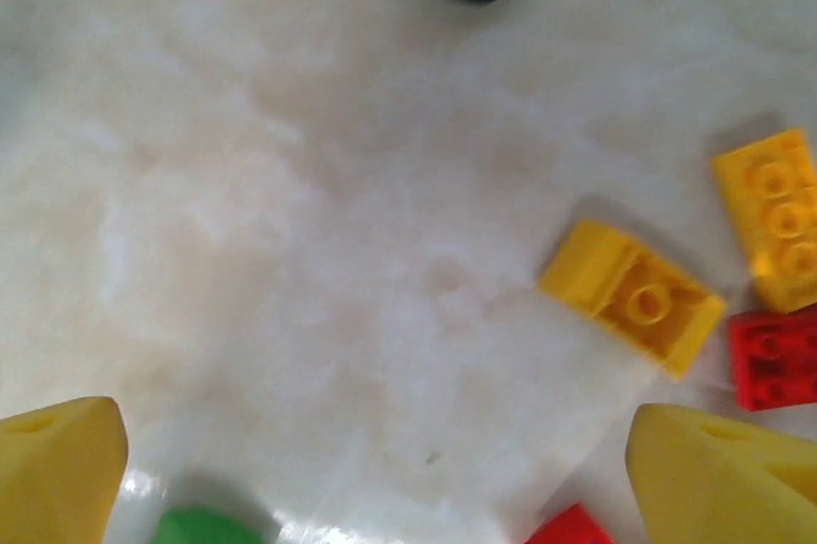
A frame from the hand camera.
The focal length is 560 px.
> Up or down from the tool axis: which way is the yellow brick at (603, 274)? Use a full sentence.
To aim directly at the yellow brick at (603, 274), the end effector must shift, in its own frame, down.
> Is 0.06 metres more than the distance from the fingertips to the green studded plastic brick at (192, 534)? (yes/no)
no
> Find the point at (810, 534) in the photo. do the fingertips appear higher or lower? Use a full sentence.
In the photo, the fingertips appear higher than the point at (810, 534).
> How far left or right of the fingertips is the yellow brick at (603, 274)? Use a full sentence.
Taken left-right from the claw, the yellow brick at (603, 274) is located 0.080 metres right.
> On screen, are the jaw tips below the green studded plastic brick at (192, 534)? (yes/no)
No.
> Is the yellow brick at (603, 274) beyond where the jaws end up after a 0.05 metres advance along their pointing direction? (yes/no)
yes
